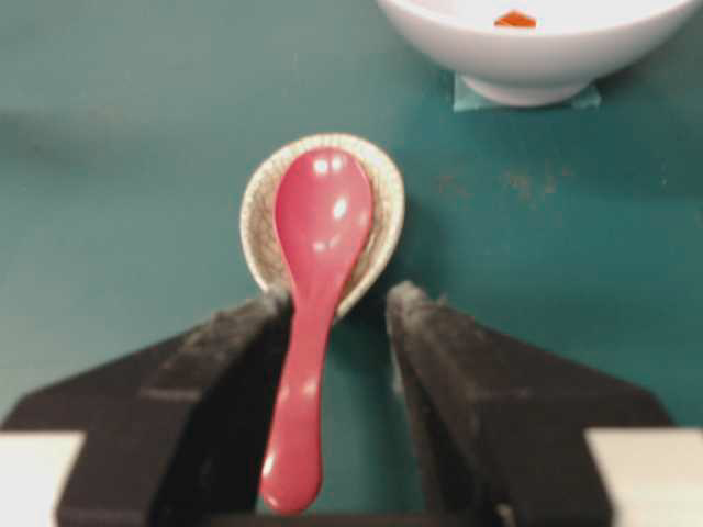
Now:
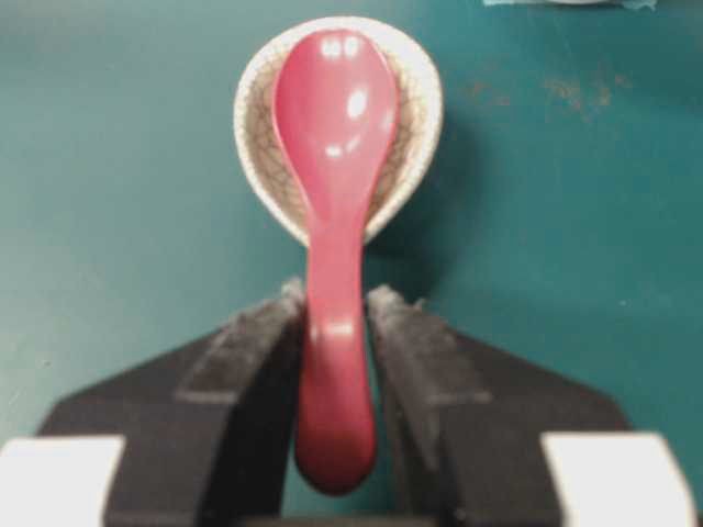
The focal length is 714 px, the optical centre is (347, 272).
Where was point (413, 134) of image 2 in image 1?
[383, 227]
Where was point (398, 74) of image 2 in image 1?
[372, 179]
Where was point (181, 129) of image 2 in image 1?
[203, 226]
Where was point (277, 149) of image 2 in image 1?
[275, 244]
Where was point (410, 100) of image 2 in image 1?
[380, 200]
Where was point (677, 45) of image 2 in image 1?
[614, 138]
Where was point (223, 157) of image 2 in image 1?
[236, 249]
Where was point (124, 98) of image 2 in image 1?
[159, 203]
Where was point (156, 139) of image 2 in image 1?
[183, 236]
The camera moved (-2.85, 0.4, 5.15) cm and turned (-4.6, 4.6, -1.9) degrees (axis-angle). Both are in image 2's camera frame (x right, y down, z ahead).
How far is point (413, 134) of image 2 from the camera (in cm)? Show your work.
Match in image 1: (383, 227)
Lens distortion: small
With the camera's turn undone = (383, 227) rotated by (4.6, -4.6, 1.9) degrees = (328, 169)
Disparity in x = 328 - 413 = -85 px
Pixels from centre = 328 - 347 = -19 px
Depth = (focal length × move right - pixels from centre × move ahead) / disparity = (714 × (-2.85) - (-19) × 5.15) / (-85) = (-2034.9 - (-97.85)) / (-85) = -1937.05 / (-85) = 22.8 cm
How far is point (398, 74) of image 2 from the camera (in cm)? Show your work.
Match in image 1: (372, 179)
Lens distortion: small
With the camera's turn undone = (372, 179) rotated by (4.6, -4.6, 1.9) degrees = (319, 120)
Disparity in x = 319 - 398 = -79 px
Pixels from centre = 319 - 347 = -28 px
Depth = (focal length × move right - pixels from centre × move ahead) / disparity = (714 × (-2.85) - (-28) × 5.15) / (-79) = (-2034.9 - (-144.2)) / (-79) = -1890.7 / (-79) = 23.9 cm
